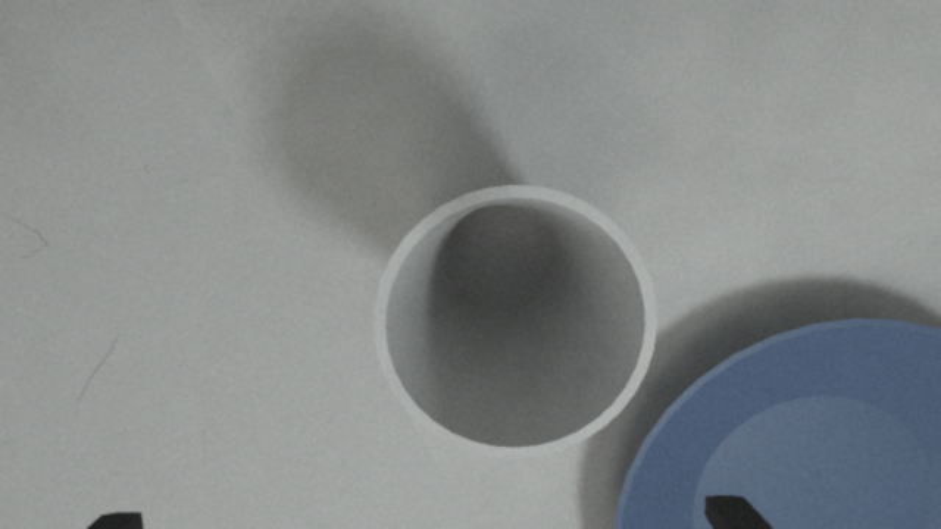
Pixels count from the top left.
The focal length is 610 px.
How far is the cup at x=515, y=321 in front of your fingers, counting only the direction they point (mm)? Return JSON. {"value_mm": 132}
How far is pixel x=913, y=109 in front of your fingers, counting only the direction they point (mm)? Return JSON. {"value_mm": 148}
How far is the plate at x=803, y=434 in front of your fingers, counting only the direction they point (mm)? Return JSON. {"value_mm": 145}
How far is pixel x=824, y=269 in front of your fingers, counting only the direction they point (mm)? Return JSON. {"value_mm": 148}
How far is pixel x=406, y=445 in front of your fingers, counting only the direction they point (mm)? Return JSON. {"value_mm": 150}
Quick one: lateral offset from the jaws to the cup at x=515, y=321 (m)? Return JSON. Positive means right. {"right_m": 0.026}
